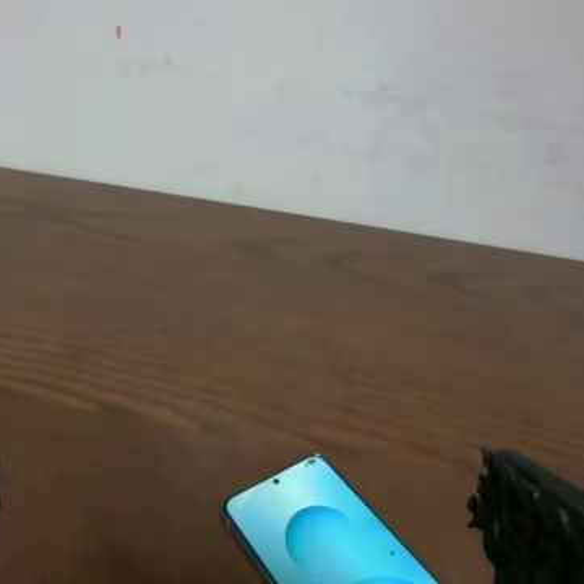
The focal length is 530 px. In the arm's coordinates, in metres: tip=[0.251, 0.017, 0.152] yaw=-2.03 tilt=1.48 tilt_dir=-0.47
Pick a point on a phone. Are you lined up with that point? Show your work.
Phone: pixel (313, 536)
Going straight down, the gripper lands: below the image
Offset right in the image ≈ 0.060 m
Offset up in the image ≈ 0.095 m
Image right, in the arm's axes = (cos(yaw), sin(yaw)) = (cos(-2.03), sin(-2.03)) = (-0.443, -0.896)
Image up, in the arm's axes = (-sin(yaw), cos(yaw)) = (0.896, -0.443)
Move = offset right × image right + offset up × image up = 0.060 × (-0.443, -0.896) + 0.095 × (0.896, -0.443) = (0.059, -0.096) m
New position = tip + move = (0.251, 0.017) + (0.059, -0.096) = (0.310, -0.079) m
Distance to move = √(0.059² + (-0.096)²) = 0.113 m
Lined up (within 0.02 m)? 0.113 ≥ 0.02, so no
